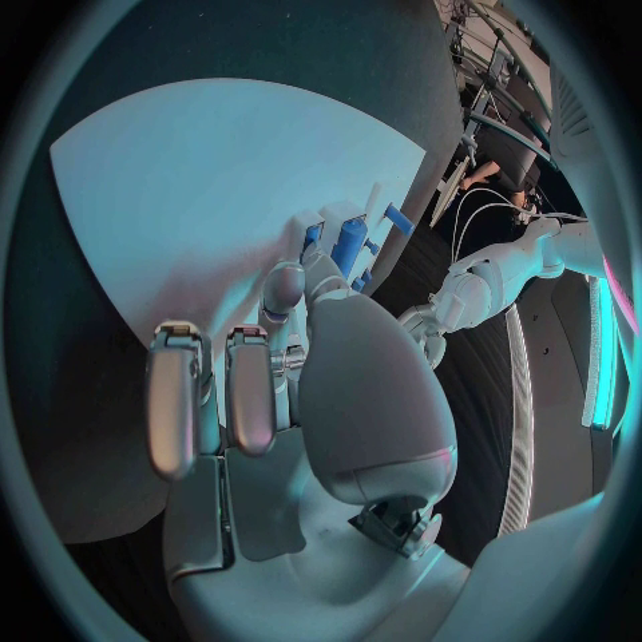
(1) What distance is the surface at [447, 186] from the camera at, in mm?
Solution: Approx. 1131 mm
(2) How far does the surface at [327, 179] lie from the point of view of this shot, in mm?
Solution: Approx. 115 mm
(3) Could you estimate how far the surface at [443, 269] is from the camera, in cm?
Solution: Approx. 162.0 cm
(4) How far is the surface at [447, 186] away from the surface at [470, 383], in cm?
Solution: Approx. 132.0 cm
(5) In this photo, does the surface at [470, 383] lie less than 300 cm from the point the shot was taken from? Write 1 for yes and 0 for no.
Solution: 1
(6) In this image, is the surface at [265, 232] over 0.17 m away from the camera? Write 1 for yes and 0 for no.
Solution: 0
